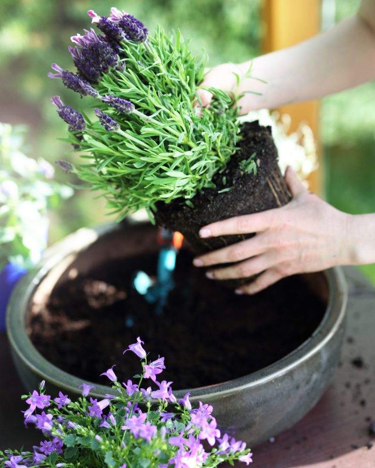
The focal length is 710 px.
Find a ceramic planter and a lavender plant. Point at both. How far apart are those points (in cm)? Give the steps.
Ceramic planter: at (230, 399), depth ≈ 73.5 cm
Lavender plant: at (144, 114), depth ≈ 74.2 cm
Difference across the image ≈ 30.9 cm
Depth difference = 74.2 - 73.5 = 0.7 cm
Straight-line distance = √(difference across the image² + depth difference²) = √(30.9² + 0.7²) = 30.9 cm
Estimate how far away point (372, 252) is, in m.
0.852
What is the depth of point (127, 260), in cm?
110.1
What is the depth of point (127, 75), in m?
0.749
